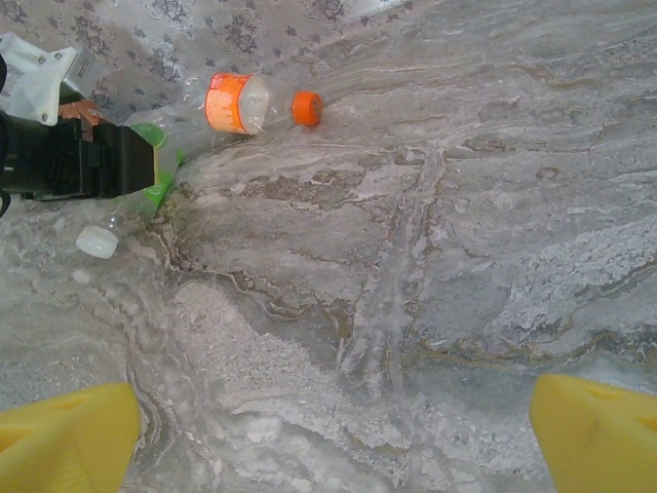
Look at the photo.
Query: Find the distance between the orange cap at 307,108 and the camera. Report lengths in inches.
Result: Approx. 14.7 inches
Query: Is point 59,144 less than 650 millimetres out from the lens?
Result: Yes
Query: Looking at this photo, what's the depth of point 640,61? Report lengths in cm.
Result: Approx. 30.1 centimetres
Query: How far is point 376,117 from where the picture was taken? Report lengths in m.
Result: Approx. 0.373 metres
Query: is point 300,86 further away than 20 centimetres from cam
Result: Yes
